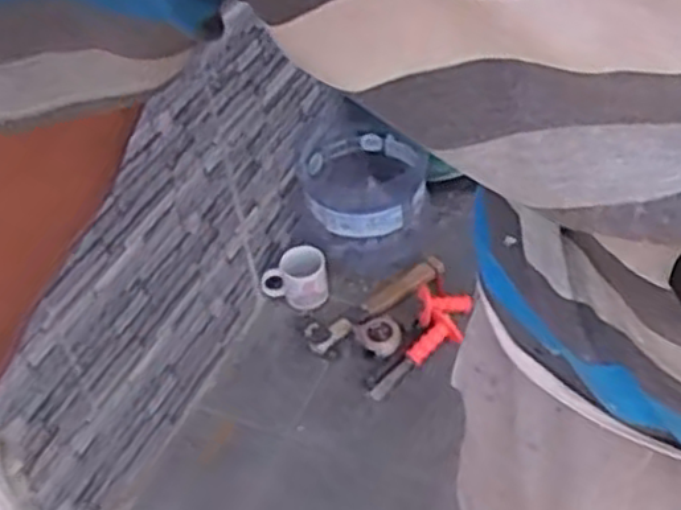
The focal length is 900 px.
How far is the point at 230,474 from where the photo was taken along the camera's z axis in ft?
4.941

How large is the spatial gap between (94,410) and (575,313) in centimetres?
98.3

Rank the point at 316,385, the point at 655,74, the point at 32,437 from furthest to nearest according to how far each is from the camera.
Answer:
the point at 316,385
the point at 32,437
the point at 655,74

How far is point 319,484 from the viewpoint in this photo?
1.475 m

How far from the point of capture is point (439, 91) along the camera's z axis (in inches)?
12.80

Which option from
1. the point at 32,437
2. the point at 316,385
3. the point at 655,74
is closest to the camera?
the point at 655,74

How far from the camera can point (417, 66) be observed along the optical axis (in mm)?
313

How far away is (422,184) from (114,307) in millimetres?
582

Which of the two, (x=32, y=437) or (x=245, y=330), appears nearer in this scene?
(x=32, y=437)

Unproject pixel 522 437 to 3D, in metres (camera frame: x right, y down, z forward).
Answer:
(0.125, 0.122, 0.608)

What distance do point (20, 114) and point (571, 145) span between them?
0.230 metres

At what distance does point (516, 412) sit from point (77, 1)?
0.390 metres

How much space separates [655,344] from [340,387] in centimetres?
115.0

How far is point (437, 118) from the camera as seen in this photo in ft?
1.099

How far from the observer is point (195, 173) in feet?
4.686

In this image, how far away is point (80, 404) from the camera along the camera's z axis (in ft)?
4.290

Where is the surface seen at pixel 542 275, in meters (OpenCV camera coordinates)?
(0.113, 0.011, 0.491)

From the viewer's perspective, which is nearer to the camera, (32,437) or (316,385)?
(32,437)

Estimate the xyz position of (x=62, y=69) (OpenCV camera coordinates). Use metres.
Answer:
(-0.111, -0.078, 0.386)

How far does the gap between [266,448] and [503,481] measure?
36.10 inches

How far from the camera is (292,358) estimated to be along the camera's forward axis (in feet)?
5.342

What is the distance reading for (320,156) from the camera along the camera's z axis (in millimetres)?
1760
